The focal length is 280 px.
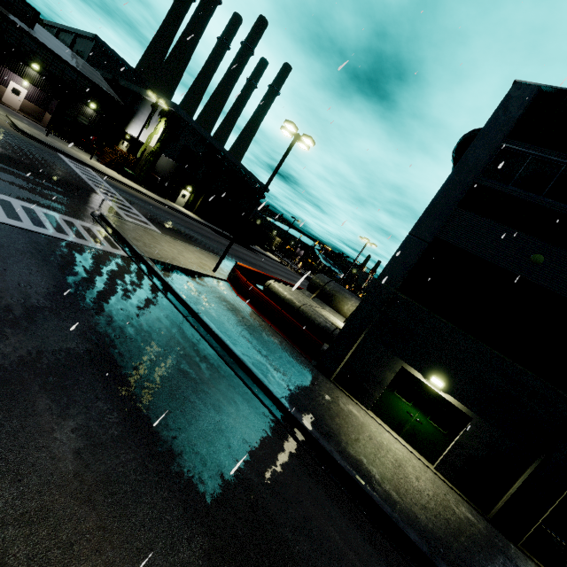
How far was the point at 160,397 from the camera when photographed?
20.6 ft

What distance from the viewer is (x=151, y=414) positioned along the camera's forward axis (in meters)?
5.70

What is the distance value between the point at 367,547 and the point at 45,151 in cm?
3058

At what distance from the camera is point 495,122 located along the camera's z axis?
39.2ft

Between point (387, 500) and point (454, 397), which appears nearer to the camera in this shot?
point (387, 500)

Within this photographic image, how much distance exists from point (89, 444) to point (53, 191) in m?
15.3

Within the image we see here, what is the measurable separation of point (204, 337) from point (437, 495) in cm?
939

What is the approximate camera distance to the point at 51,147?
2466 cm

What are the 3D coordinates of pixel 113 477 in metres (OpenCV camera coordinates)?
(-2.56, 2.92, 4.27)

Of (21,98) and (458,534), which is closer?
(458,534)

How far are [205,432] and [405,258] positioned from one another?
10.6 metres

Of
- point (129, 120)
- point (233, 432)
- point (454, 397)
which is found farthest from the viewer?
point (129, 120)

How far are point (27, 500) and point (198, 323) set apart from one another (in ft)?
23.6

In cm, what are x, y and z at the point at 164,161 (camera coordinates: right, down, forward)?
(-1702, -1740, 4050)

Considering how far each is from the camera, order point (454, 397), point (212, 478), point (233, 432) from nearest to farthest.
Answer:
point (212, 478)
point (233, 432)
point (454, 397)

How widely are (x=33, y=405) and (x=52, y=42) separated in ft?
161

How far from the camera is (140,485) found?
438 cm

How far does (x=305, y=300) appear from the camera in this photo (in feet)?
58.2

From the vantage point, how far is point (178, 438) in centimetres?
556

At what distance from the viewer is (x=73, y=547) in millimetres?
3330

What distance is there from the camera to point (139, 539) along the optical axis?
3.78 meters

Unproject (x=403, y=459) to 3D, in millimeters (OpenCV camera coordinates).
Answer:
(4383, 6421, 10352)

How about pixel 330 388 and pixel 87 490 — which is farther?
pixel 330 388
